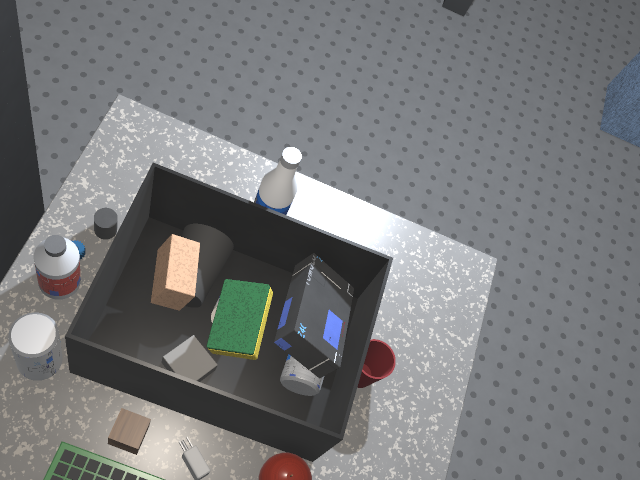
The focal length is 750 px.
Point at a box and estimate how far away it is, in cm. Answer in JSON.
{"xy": [315, 316], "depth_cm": 112.3}
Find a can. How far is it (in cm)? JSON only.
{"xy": [36, 346], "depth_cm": 103.4}
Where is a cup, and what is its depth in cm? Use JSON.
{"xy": [377, 363], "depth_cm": 124.6}
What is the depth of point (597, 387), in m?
2.227
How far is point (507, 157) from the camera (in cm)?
253.1
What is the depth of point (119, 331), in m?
1.193
